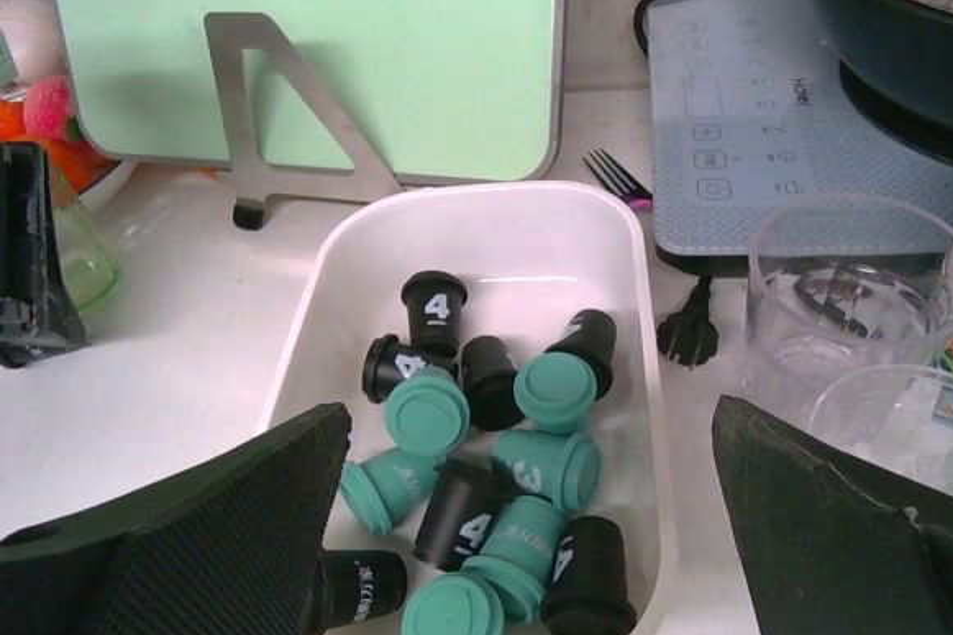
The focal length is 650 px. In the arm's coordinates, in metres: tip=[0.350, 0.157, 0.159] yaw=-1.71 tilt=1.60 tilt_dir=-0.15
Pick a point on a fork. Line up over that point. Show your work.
Fork: pixel (614, 178)
Where the gripper would land: (560, 600)
Gap right in the picture ≈ 0.043 m
Gap up in the picture ≈ 0.276 m
Picture right, in the arm's axes = (cos(yaw), sin(yaw)) = (cos(-1.71), sin(-1.71)) = (-0.139, -0.990)
Picture up, in the arm's axes = (-sin(yaw), cos(yaw)) = (0.990, -0.139)
Move = gap right × picture right + gap up × picture up = 0.043 × (-0.139, -0.990) + 0.276 × (0.990, -0.139) = (0.267, -0.081) m
Target = tip + move = (0.350, 0.157) + (0.267, -0.081) = (0.617, 0.076) m
Distance to move = √(0.267² + (-0.081)²) = 0.279 m
Lined up before the move (within 0.02 m)? 0.279 ≥ 0.02, so no
